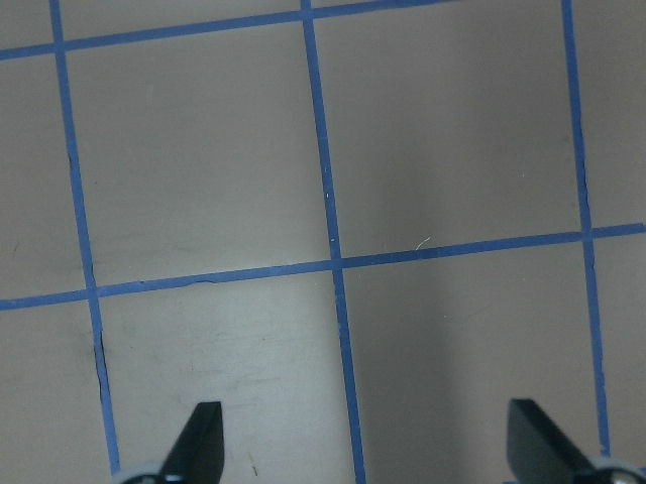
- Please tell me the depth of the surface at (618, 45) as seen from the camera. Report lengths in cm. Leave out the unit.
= 43.9
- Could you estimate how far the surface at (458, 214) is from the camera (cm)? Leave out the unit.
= 44.9
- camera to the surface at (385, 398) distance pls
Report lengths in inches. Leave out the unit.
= 18.0
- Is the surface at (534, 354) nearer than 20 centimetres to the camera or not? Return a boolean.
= False
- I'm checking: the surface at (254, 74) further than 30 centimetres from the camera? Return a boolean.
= True
